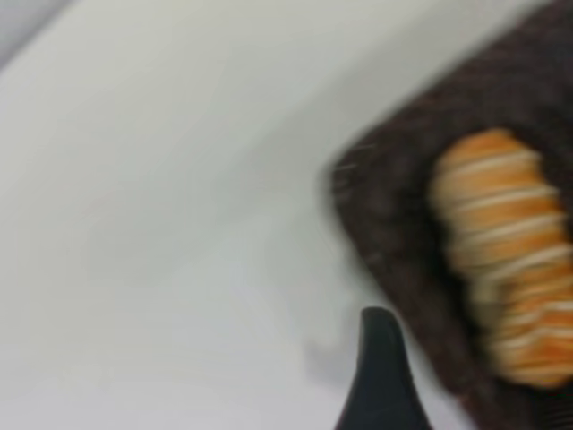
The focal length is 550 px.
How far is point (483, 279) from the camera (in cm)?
31.2
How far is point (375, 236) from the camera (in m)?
0.324
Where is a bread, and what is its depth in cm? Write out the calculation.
Pixel: (507, 259)
Edge pixels: (476, 134), (549, 388)
Size in pixels = sqrt((549 - 476)^2 + (388 - 134)^2) = 264 px
Physical size: about 14.7 cm
Distance = focal length * physical size / size in pixels = 550 * 14.7 / 264 = 30.6 cm
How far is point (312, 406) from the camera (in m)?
0.385
